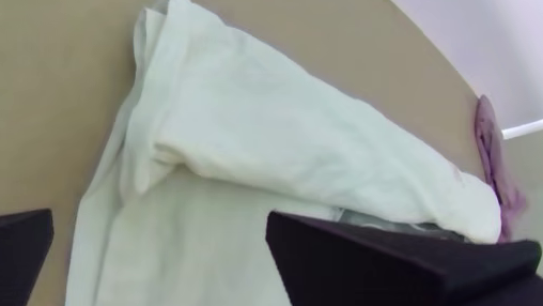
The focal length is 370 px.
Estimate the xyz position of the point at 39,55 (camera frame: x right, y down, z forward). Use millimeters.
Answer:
(-138, -60, 185)

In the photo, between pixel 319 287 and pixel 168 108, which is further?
pixel 168 108

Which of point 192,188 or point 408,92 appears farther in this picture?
point 408,92

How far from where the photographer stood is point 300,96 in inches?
11.60

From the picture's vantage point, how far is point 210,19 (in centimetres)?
25.1

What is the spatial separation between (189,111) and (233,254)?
0.345 feet

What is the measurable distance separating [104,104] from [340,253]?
0.599ft

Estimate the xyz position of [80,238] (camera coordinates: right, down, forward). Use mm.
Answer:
(-105, 51, 186)

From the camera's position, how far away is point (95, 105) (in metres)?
0.205

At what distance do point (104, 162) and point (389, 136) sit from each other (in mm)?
287

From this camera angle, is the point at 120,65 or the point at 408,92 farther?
the point at 408,92

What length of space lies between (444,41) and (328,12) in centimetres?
44.4

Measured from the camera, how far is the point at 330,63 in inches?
14.56

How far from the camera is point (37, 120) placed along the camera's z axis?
18.0 centimetres

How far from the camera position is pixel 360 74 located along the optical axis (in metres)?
0.404

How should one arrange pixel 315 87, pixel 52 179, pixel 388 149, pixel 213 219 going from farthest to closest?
pixel 388 149, pixel 315 87, pixel 213 219, pixel 52 179

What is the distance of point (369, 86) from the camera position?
411 mm

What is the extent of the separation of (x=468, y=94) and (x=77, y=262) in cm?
75.5

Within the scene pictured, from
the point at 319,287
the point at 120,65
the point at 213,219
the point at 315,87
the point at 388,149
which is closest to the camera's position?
the point at 319,287

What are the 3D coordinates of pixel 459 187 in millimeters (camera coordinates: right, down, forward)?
(276, 52, 484)

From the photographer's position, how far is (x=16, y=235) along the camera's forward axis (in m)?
0.071

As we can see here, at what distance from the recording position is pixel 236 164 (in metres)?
0.222

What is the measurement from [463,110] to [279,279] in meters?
0.545
